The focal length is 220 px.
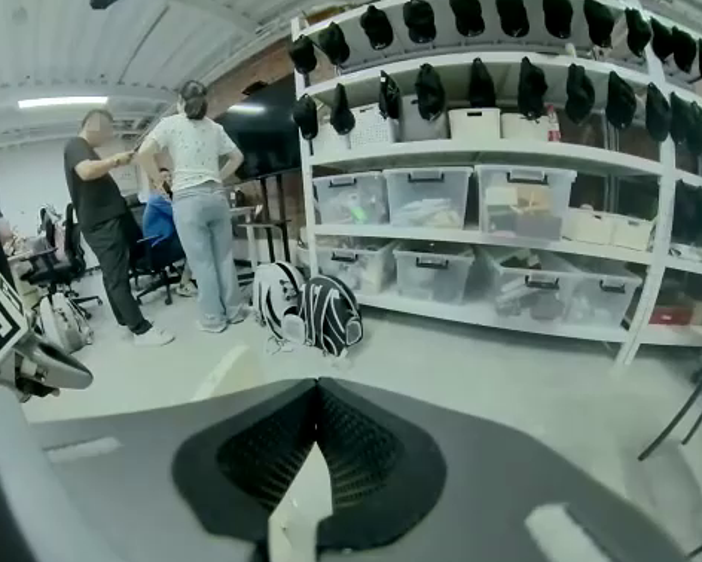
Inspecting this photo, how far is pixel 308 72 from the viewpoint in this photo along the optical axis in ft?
3.187

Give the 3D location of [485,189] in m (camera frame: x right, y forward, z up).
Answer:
(0.582, 0.863, 0.378)

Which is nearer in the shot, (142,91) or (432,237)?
(432,237)

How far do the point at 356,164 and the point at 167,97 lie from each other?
141.14 inches

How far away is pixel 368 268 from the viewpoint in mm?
1310

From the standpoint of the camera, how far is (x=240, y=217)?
2.170 m

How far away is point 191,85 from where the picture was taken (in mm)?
794

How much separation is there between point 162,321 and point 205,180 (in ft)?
3.629

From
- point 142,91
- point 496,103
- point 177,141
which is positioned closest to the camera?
point 496,103

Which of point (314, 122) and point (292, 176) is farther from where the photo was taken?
point (292, 176)

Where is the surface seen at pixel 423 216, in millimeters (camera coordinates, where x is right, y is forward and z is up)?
(363, 1085, 316)

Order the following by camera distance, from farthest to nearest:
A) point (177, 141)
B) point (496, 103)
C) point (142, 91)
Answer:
point (142, 91), point (177, 141), point (496, 103)

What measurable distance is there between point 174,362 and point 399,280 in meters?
1.343

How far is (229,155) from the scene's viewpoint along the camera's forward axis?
45.58 inches

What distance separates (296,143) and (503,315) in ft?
5.266

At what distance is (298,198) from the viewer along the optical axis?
2016mm

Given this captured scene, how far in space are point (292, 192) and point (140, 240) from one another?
1433mm

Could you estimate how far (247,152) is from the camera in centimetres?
154.1

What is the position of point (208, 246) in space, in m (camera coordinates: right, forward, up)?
(-0.833, 1.155, 0.202)

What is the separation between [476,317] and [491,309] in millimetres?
89

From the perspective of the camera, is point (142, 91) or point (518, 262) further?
point (142, 91)

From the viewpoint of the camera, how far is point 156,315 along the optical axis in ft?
4.565

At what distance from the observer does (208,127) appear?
96.3cm
